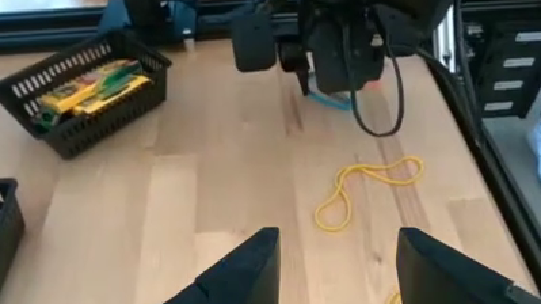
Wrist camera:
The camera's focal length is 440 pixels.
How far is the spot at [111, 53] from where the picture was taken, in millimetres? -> 549 millimetres
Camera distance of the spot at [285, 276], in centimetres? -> 36.6 centimetres
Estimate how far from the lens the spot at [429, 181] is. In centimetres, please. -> 42.8 centimetres
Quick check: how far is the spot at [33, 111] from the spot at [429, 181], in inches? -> 16.8 inches
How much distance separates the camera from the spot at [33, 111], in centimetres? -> 49.2 centimetres
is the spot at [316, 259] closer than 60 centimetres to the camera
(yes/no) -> yes
